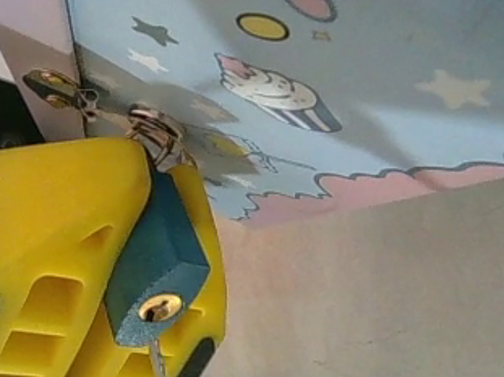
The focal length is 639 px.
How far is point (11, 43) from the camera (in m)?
0.110
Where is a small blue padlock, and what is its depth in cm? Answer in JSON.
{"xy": [157, 261], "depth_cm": 11.0}
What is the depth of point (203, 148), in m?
0.126
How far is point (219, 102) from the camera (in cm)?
10.0
